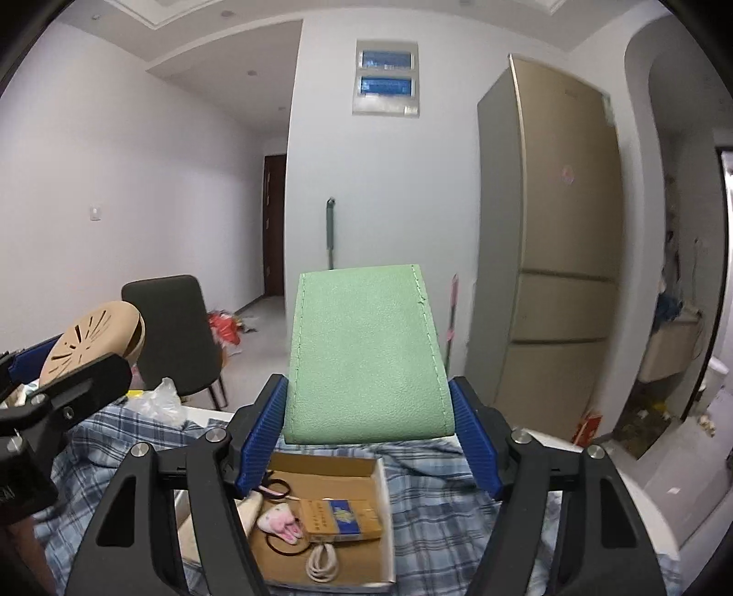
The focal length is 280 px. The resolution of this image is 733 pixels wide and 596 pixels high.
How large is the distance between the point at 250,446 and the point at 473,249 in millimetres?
1383

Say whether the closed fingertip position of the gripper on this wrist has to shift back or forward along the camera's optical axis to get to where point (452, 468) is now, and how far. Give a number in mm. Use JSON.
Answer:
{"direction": "forward", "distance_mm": 181}

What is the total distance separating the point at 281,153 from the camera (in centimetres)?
362.0

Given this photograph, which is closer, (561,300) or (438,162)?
(561,300)

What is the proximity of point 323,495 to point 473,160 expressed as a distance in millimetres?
1425

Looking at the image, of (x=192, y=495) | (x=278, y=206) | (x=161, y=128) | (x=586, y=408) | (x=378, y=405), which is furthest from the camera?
(x=278, y=206)

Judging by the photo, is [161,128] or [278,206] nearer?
[161,128]

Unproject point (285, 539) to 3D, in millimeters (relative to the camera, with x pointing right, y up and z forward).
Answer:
(-88, -258, 222)

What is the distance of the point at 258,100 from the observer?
222.0cm

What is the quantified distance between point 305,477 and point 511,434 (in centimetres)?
34.8

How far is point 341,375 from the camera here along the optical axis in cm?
11.8

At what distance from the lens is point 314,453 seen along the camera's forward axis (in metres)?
0.371

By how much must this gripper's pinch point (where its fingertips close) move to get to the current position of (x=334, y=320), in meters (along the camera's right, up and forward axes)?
(-0.016, 0.030, 0.006)

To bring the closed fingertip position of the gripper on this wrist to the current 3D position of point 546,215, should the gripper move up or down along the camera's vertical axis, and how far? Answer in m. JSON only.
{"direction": "up", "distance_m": 0.339}

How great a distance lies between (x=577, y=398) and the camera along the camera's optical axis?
3.070 feet

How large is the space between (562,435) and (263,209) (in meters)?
4.301

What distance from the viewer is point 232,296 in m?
3.187

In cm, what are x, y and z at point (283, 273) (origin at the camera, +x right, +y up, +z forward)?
(-122.8, 49.8, 408.8)

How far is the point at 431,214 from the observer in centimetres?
126.2

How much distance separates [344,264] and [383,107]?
0.823m

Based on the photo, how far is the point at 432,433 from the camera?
102 mm

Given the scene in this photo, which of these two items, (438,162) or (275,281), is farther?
(275,281)

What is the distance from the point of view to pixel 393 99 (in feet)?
3.659

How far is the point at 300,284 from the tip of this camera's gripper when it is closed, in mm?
64

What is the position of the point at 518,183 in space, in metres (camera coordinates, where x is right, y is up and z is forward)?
(0.523, 0.419, 0.794)

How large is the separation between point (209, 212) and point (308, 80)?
1.944 metres

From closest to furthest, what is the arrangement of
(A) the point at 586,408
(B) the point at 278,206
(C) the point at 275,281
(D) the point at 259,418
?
1. (D) the point at 259,418
2. (A) the point at 586,408
3. (B) the point at 278,206
4. (C) the point at 275,281
